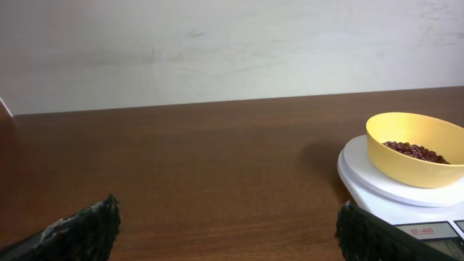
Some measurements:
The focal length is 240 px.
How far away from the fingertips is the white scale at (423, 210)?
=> 281 millimeters
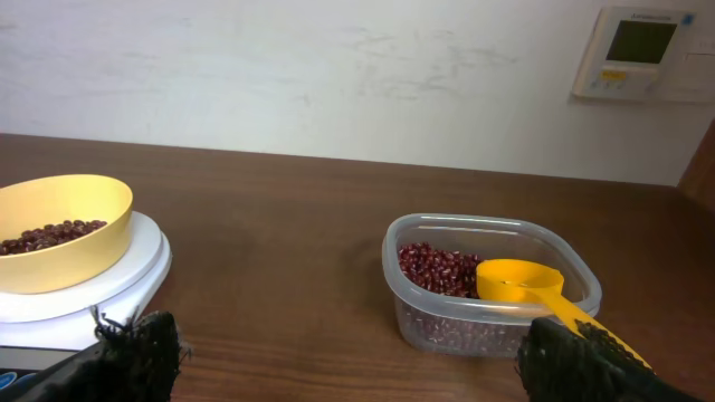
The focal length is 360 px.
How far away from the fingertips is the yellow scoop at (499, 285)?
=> 215 millimeters
